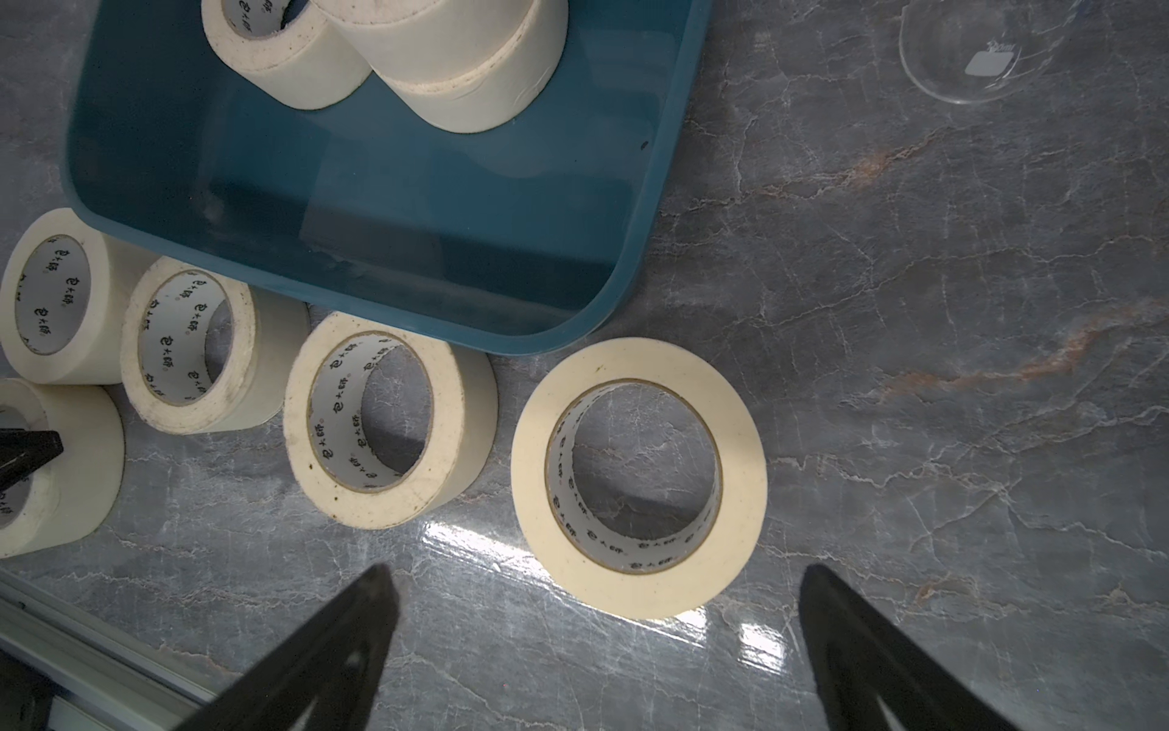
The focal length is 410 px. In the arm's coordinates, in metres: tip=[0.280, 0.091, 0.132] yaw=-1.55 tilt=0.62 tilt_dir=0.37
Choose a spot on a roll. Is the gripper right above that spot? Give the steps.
Roll: at (355, 488)
Where the gripper would land: (651, 487)
Gap right in the picture ≈ -0.153 m
Gap up in the picture ≈ -0.002 m
Picture right, in the arm's axes = (cos(yaw), sin(yaw)) = (cos(-1.55), sin(-1.55)) = (0.021, -1.000)
Picture up, in the arm's axes = (-sin(yaw), cos(yaw)) = (1.000, 0.021)
Move = gap right × picture right + gap up × picture up = -0.153 × (0.021, -1.000) + (-0.002) × (1.000, 0.021) = (-0.005, 0.153) m
Target = tip + move = (0.280, 0.091) + (-0.005, 0.153) = (0.275, 0.244) m
Length of the move = √((-0.005)² + 0.153²) = 0.153 m
Lined up (within 0.02 m)? 0.153 ≥ 0.02, so no
